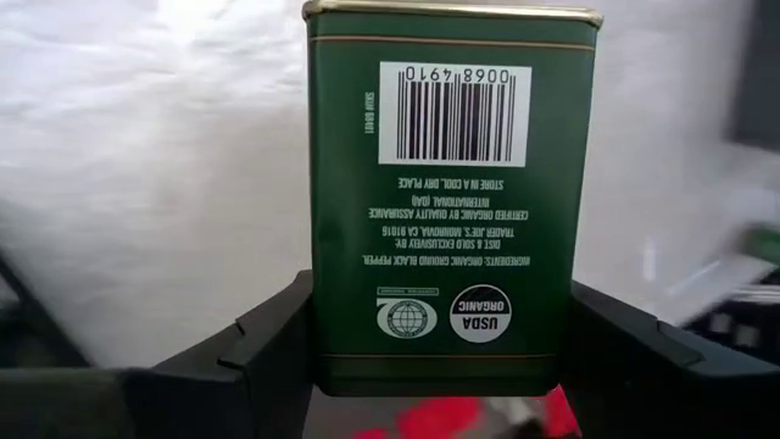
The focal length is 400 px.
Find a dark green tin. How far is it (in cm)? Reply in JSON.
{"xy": [451, 84], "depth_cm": 6.9}
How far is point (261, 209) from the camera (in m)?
0.283
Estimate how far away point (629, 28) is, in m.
0.351
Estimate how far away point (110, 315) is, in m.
0.269
